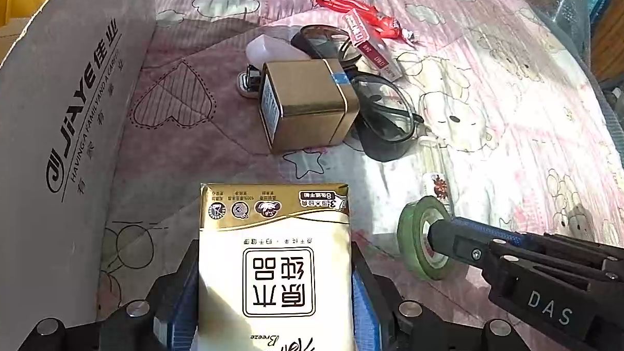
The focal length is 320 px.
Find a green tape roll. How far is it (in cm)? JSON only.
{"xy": [421, 259], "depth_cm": 14.2}
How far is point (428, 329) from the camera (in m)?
0.065
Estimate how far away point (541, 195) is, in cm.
24.4
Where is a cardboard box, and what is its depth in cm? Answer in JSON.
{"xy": [309, 105], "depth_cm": 18.4}
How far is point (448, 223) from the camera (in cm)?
14.8
